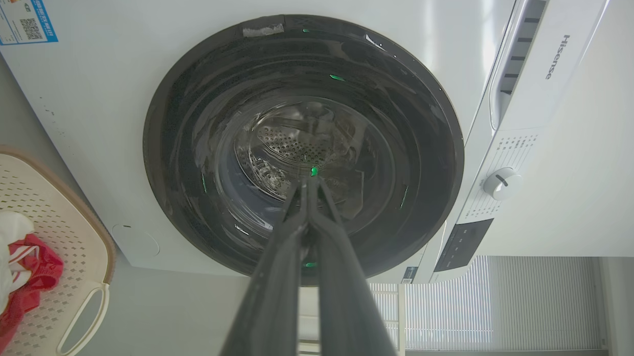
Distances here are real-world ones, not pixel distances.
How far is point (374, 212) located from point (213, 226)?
1.006 feet

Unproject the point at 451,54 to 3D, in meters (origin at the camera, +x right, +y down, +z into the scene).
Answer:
(0.174, -0.159, 0.314)

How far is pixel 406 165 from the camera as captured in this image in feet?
1.320

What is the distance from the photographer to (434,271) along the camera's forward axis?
24.07 inches

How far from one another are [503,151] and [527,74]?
127mm

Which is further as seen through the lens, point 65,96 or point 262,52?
point 65,96

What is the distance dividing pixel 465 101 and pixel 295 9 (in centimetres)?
26.3

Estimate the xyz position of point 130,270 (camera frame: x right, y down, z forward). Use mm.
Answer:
(-507, 254, 670)

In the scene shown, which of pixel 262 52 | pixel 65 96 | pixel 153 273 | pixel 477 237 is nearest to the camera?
pixel 262 52

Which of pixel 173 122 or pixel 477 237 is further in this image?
pixel 477 237

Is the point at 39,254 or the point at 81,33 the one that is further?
the point at 39,254

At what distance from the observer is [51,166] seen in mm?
453

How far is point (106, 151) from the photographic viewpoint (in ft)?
1.447

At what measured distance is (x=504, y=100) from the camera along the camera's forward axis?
0.354 m

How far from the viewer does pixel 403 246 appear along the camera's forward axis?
0.474 m

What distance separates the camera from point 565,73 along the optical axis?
33.5 centimetres

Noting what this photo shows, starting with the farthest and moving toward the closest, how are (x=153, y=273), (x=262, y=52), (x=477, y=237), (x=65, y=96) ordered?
(x=153, y=273) > (x=477, y=237) > (x=65, y=96) > (x=262, y=52)

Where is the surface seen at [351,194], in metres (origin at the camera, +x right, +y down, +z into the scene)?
(0.068, 0.033, 0.498)

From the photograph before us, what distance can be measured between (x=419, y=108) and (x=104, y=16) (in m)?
0.437

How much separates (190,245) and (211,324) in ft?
2.393

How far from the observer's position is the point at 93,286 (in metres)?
0.423

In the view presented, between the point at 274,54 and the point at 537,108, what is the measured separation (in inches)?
15.48

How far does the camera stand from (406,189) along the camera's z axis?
0.426 m
